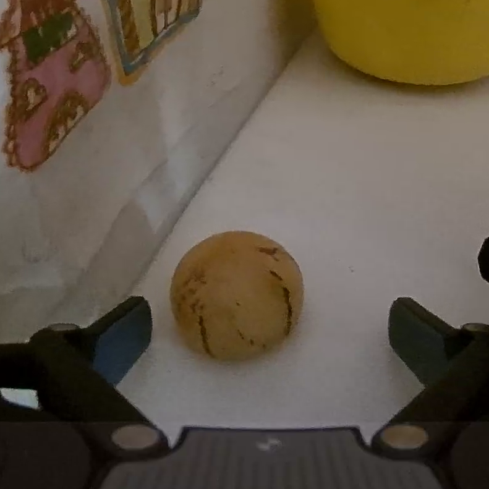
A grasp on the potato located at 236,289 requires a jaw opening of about 4 cm.
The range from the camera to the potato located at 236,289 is 14 cm.
